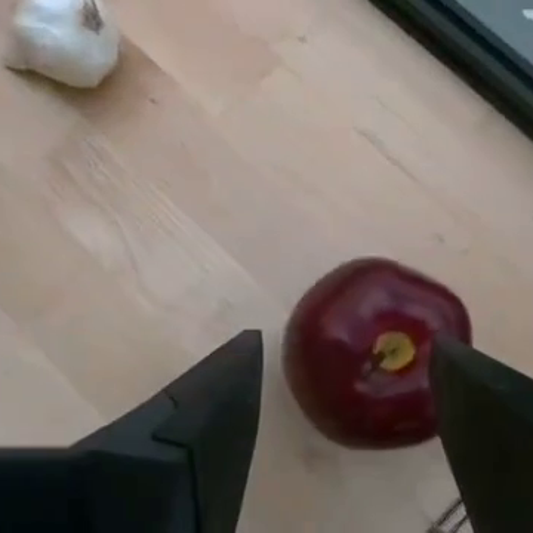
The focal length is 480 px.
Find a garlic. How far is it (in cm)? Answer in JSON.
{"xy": [64, 31], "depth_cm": 21.8}
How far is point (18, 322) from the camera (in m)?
0.227
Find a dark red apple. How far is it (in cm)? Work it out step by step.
Pixel: (370, 316)
Opposite edges: (336, 442), (404, 267)
Apparent size = √((404 − 336)² + (442 − 267)²) = 188 px
Physical size ≈ 6.7 cm
Depth = focal length × physical size ÷ apparent size = 480 × 6.7 ÷ 188 = 17.1 cm
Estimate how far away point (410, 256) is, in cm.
24.3
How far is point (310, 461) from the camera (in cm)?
22.1
